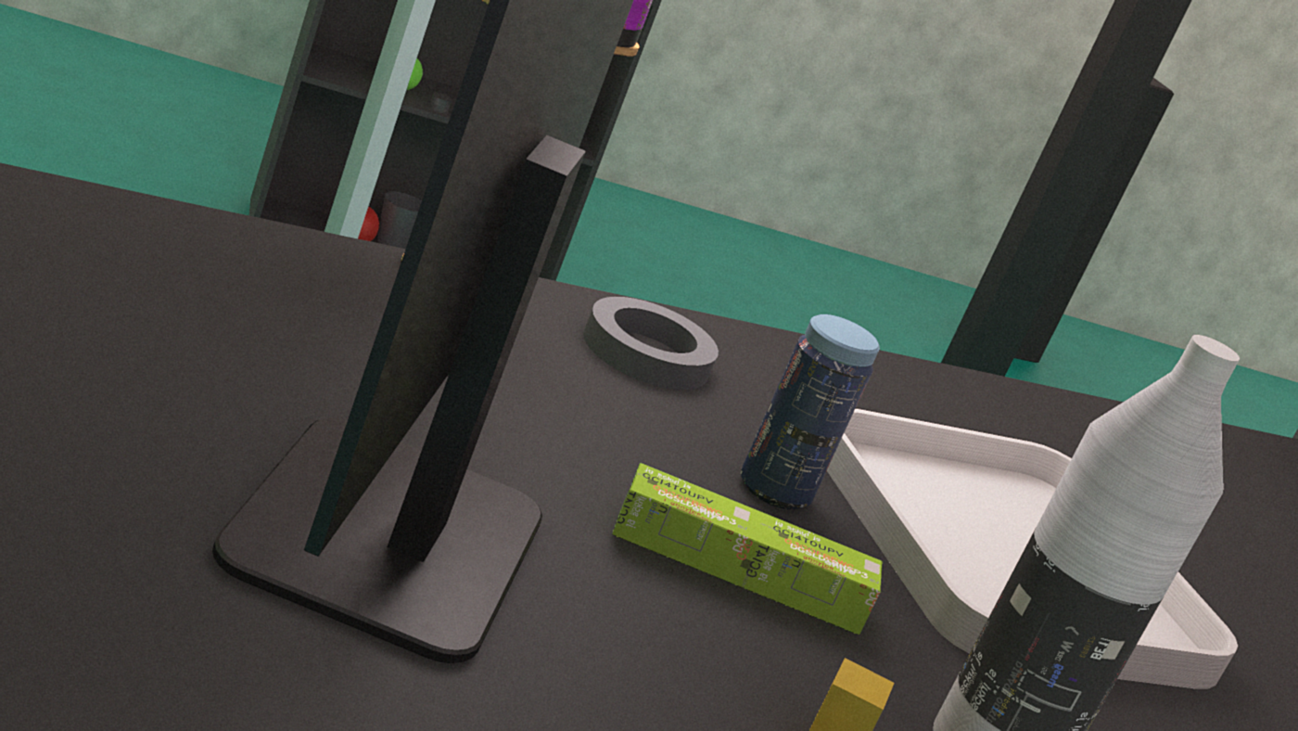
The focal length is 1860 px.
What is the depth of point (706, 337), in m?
1.61
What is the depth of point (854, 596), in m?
1.29
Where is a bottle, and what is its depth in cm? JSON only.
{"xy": [1100, 557], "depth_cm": 111.9}
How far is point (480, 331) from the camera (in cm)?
109.8
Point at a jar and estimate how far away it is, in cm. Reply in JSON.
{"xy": [809, 412], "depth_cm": 138.9}
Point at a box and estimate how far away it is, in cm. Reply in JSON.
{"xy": [749, 548], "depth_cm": 128.6}
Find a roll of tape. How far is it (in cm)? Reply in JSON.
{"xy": [645, 357], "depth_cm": 153.5}
